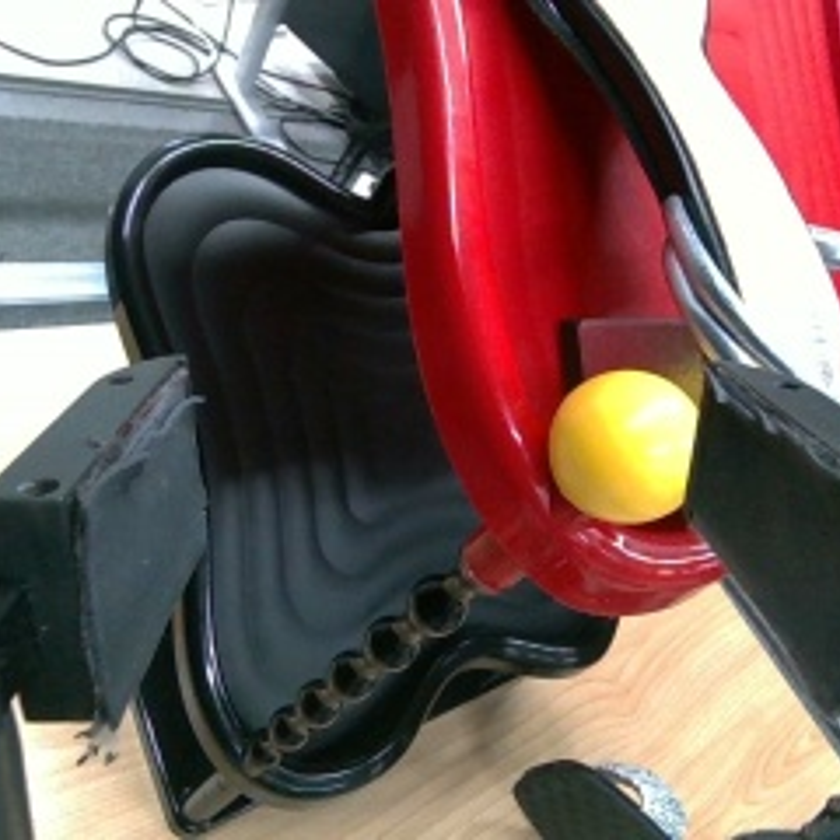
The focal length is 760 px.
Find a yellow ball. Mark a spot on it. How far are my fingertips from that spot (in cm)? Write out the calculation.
Where the fingertips would meet: pixel (466, 434), depth ≈ 11.2 cm
Yellow ball: pixel (624, 428), depth ≈ 15.0 cm
Forward = object depth - fingertip depth = 15.0 - 11.2 = 3.8 cm
Right of the fingertips ≈ 3.5 cm
Down from the fingertips ≈ 0.0 cm
Distance = √(forward² + right² + down²) = √(3.8² + 3.5² + 0.0²) = 5.2 cm
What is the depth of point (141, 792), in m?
0.381
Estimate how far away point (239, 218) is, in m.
0.360
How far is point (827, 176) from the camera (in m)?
0.321
